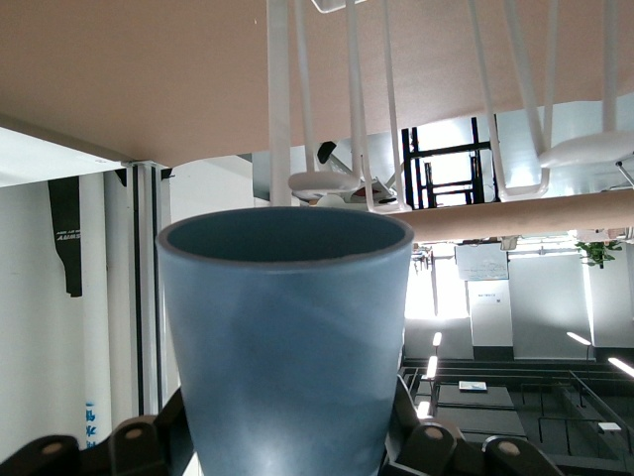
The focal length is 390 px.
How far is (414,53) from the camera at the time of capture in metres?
0.337

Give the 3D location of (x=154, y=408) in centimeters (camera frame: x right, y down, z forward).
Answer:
(-26.1, 26.1, 60.0)

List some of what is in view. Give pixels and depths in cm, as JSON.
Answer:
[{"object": "pale wooden dowel", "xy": [524, 215], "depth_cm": 14.4}]

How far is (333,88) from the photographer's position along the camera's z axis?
1.299ft

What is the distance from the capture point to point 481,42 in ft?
1.070

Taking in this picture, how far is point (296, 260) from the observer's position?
15.2 cm

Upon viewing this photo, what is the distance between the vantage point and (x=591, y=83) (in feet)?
1.368

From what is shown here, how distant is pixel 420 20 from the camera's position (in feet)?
0.953

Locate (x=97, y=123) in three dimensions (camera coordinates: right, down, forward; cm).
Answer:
(-26.5, -14.1, 45.3)

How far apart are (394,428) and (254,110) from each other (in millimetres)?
395

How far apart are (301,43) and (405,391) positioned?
26.1 cm

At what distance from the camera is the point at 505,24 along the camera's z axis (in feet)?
0.983

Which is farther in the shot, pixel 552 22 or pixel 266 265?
pixel 552 22

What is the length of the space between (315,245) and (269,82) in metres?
0.069

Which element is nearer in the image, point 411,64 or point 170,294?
point 170,294

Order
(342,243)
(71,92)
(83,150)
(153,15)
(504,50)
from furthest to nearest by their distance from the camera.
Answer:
(83,150), (71,92), (504,50), (153,15), (342,243)

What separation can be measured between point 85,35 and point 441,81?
320 mm

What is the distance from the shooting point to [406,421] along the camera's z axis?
11.9 centimetres
